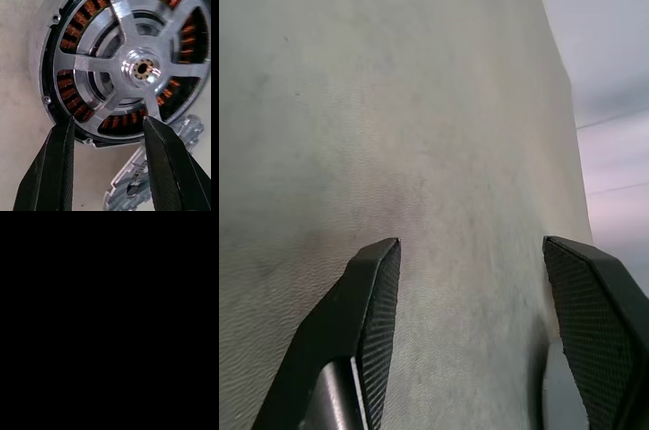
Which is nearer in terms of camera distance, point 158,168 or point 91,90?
point 158,168

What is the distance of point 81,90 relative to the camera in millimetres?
106

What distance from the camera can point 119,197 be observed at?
150 mm

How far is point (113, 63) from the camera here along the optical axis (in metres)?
0.102

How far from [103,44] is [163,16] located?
0.093 ft

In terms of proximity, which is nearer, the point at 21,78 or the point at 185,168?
the point at 185,168

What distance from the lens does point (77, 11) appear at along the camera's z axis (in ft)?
0.302

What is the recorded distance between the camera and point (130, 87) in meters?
0.109

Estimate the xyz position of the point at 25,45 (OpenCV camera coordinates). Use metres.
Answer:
(-0.037, -0.028, 0.111)

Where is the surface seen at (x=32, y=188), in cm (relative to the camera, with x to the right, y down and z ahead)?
(-1.9, 2.2, 6.5)

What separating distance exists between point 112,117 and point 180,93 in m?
0.037

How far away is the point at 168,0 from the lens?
103 mm

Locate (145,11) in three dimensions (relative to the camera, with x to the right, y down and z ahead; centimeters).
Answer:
(1.6, -3.9, 10.1)

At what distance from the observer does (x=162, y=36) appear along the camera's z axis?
0.104 m

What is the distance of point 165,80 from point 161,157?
0.145 ft

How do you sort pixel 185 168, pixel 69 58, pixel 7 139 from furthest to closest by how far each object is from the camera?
pixel 7 139 > pixel 69 58 > pixel 185 168

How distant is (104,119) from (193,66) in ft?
0.160

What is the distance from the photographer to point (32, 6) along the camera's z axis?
0.344 ft

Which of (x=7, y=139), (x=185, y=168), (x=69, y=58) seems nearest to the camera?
(x=185, y=168)

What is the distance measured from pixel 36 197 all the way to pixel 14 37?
74 mm

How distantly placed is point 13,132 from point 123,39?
74mm

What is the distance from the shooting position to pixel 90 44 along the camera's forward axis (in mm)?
99
